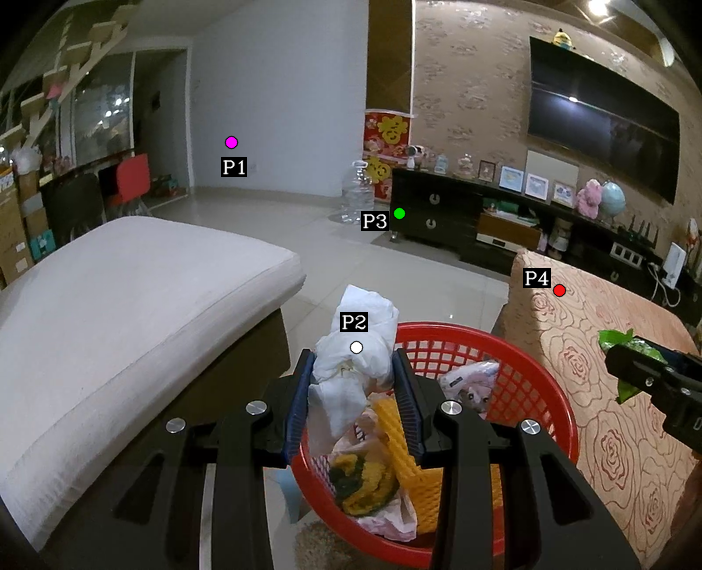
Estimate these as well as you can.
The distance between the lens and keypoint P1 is 233.5 centimetres.
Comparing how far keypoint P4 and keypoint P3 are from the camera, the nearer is keypoint P4.
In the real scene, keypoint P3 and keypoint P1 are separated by 208.0 centimetres, point to point.
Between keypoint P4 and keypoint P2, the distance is 53.0 centimetres.
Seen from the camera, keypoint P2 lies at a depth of 10.9 centimetres.
